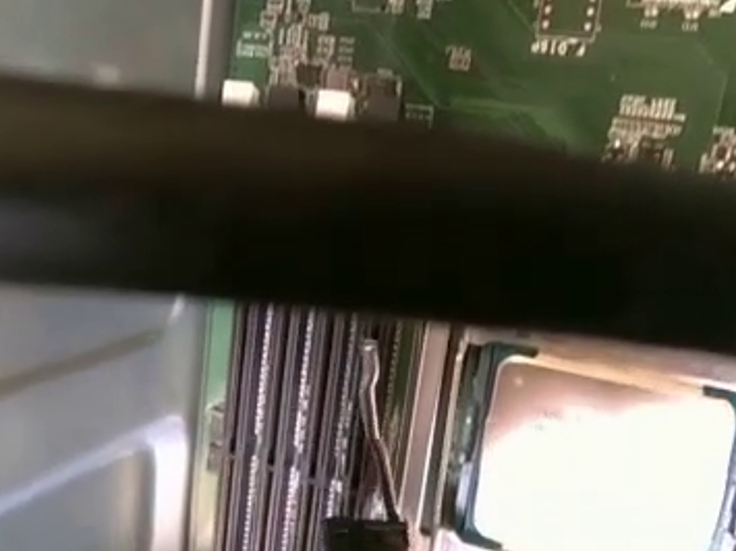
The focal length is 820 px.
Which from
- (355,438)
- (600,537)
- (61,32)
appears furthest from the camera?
(355,438)

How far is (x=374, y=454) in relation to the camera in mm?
178

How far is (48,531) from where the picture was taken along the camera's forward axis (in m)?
0.159

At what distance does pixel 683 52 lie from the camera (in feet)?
0.485

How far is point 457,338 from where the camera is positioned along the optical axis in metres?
0.166

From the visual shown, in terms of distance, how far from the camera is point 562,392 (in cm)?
15.5

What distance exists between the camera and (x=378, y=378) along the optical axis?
175 millimetres

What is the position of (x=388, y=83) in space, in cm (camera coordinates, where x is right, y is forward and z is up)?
(0.4, 16.7, 3.8)

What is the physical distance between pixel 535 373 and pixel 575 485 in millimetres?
23

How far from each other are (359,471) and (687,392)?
7.0cm

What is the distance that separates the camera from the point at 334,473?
18.2cm

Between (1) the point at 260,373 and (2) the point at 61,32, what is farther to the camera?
(1) the point at 260,373

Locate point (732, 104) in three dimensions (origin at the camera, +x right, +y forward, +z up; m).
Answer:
(0.062, 0.146, 0.029)

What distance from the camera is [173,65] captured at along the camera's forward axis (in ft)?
0.554

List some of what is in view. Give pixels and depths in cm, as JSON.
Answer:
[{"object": "thin locking lever", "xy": [376, 417], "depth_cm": 17.6}, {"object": "cpu", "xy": [598, 489], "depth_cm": 15.5}]

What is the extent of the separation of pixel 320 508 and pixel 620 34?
116 millimetres

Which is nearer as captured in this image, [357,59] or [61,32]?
[61,32]

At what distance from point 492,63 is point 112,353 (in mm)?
94
